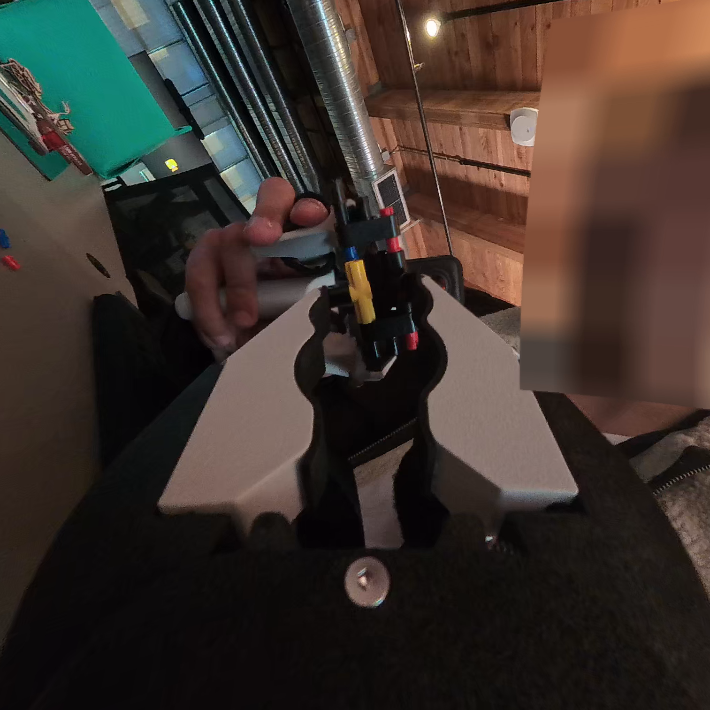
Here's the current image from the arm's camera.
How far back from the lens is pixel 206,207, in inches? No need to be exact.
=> About 49 inches from the camera.
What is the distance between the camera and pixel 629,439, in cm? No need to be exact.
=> Somewhere near 28 centimeters.
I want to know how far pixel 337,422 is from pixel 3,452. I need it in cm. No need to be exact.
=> Approximately 22 centimeters.
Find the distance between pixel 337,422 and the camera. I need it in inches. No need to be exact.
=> Roughly 14 inches.
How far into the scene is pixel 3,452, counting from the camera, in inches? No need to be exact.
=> Roughly 6 inches.
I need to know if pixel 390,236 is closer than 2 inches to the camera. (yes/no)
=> No.
